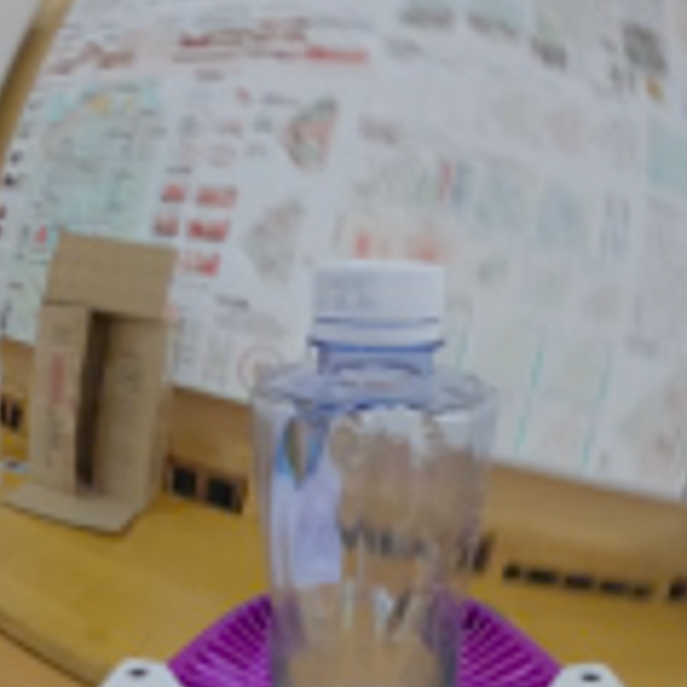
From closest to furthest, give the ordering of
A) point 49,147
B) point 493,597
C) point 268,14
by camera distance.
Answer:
point 493,597
point 268,14
point 49,147

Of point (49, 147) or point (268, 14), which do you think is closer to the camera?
point (268, 14)

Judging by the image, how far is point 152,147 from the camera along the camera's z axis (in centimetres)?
88.1

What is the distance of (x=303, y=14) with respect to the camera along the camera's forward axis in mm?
837

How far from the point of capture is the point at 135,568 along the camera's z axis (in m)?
0.558

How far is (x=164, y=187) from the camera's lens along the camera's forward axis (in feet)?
2.871

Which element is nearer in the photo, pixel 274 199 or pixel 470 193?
pixel 470 193

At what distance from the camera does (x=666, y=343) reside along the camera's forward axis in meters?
0.732

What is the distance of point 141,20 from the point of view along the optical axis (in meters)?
0.898

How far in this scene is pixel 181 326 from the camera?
861 mm

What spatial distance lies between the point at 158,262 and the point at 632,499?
2.829 feet

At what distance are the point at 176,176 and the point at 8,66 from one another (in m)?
0.685

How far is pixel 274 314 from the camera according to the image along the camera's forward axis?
0.835 metres

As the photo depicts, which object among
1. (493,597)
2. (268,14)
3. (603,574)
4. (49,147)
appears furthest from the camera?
(49,147)

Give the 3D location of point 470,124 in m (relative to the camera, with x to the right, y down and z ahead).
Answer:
(0.210, -0.379, 0.787)

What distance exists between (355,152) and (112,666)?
2.644 feet

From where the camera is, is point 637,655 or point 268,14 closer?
point 637,655

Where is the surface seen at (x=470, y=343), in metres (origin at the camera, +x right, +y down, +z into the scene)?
(0.201, -0.002, 0.786)

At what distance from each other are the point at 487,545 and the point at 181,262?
0.722 meters

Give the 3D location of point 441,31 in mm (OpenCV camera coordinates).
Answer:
(172, -585, 794)

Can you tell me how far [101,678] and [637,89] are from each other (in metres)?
1.182

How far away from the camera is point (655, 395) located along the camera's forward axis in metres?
0.735

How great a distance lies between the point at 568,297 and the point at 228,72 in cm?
74.5
